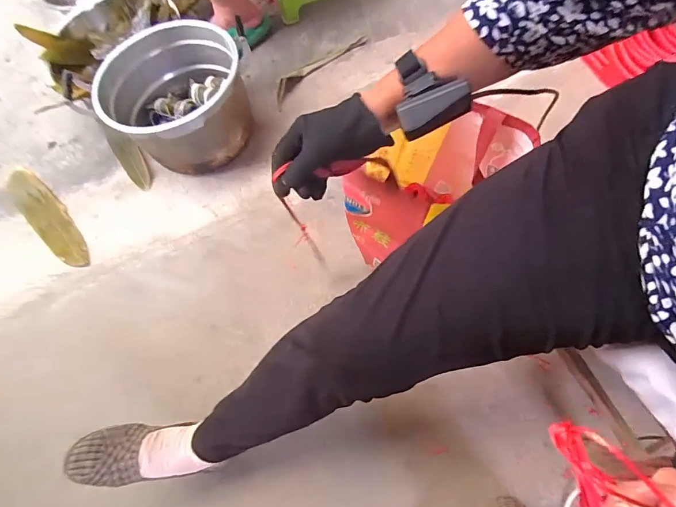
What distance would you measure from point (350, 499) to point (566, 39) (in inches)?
27.92

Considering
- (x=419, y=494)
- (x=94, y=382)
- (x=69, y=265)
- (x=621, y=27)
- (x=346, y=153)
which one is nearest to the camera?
(x=621, y=27)

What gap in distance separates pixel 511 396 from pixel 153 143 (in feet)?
2.746

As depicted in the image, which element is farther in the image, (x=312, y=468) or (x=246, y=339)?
(x=246, y=339)

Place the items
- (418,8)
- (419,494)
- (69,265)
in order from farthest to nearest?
1. (418,8)
2. (69,265)
3. (419,494)

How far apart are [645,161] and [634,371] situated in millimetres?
215

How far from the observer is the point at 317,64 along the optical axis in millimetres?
1030

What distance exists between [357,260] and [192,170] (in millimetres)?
454

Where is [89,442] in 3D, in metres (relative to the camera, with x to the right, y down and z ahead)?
(-0.355, 0.270, 0.553)

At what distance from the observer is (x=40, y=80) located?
110.4cm

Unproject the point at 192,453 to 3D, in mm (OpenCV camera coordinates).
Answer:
(-220, 301, 583)

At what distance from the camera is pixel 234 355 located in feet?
2.512

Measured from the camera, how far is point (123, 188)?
97.9 cm

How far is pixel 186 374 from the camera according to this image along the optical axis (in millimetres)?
759

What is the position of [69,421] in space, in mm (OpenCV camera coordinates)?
(-487, 305, 704)

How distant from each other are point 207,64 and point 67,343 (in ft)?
2.317

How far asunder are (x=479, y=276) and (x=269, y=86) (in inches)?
34.17

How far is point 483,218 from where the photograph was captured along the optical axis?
1.134ft

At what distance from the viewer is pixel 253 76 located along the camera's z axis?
3.439 ft

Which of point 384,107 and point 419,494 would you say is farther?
point 419,494

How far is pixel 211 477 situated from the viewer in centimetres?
66.4

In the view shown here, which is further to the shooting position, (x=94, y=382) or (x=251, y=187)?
(x=251, y=187)

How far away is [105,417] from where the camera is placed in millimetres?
722
